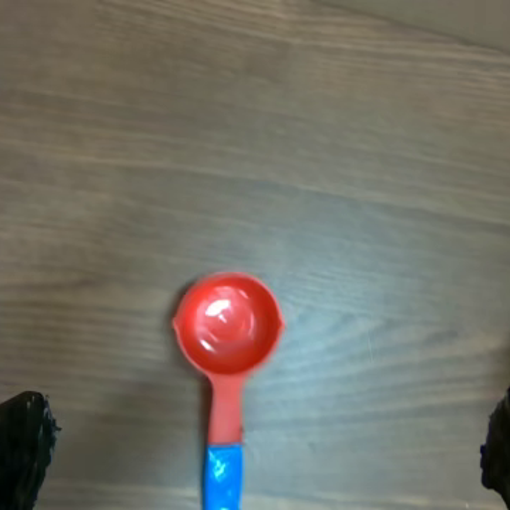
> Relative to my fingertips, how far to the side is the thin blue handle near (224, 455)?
3.2 cm to the left.
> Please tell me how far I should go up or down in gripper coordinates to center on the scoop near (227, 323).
9.7 cm down.
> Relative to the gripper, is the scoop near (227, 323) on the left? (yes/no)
Yes.
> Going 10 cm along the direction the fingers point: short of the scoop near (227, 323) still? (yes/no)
Yes.
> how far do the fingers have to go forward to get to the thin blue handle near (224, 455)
Roughly 12.7 cm.
